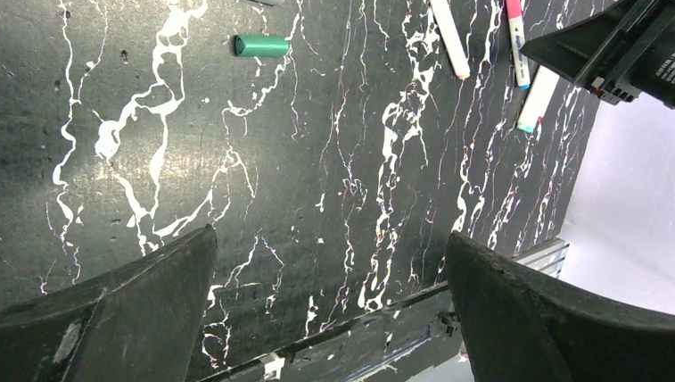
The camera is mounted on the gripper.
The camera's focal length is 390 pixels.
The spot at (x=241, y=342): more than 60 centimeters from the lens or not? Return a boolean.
False

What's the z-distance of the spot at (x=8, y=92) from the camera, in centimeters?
It's 16.9 centimeters away.

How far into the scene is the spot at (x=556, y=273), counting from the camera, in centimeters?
77.7 centimeters.

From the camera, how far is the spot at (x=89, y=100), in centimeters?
Maybe 19.0 centimeters.

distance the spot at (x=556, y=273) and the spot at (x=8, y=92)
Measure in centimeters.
87.2 centimeters

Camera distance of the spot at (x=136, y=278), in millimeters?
Estimated at 92 millimeters.

